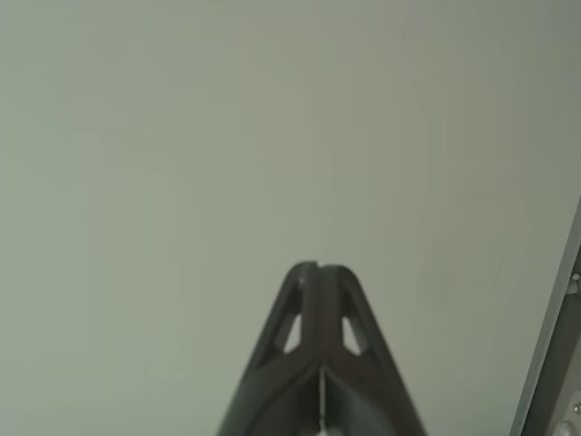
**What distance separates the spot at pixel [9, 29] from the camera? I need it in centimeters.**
Approx. 58.3 cm

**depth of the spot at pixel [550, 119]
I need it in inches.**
Approx. 25.9 in

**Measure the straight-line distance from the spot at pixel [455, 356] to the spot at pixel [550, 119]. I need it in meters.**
Approx. 0.365 m

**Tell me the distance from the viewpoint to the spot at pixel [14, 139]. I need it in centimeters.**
Approx. 63.3 cm

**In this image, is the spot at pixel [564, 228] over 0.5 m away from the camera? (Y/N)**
Y

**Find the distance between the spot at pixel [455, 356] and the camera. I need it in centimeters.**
Approx. 82.4 cm

